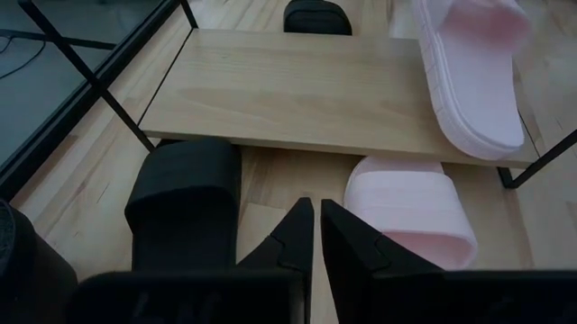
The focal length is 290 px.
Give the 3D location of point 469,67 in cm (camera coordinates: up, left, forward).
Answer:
(10.0, -18.2, 29.5)

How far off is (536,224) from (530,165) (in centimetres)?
6.7

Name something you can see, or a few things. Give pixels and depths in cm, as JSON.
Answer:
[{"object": "table", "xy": [297, 94], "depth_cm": 33.8}]

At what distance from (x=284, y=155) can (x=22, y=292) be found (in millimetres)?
253

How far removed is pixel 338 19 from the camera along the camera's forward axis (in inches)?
16.67

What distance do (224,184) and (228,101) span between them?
11.9cm

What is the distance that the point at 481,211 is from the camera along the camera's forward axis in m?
0.307

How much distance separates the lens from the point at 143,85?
43.3 cm

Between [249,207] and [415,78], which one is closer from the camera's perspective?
[249,207]

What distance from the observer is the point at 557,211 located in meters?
0.307

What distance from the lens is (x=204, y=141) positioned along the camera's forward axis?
29.4 cm

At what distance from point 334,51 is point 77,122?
35.4cm

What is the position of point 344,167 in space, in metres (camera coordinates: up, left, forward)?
(-0.003, -0.063, 0.341)

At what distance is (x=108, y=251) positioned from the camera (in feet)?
0.940

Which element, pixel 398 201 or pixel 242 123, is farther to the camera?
pixel 242 123

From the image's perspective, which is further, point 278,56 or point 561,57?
point 561,57

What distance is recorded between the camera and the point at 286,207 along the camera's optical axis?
31.2 cm

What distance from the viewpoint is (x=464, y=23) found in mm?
301
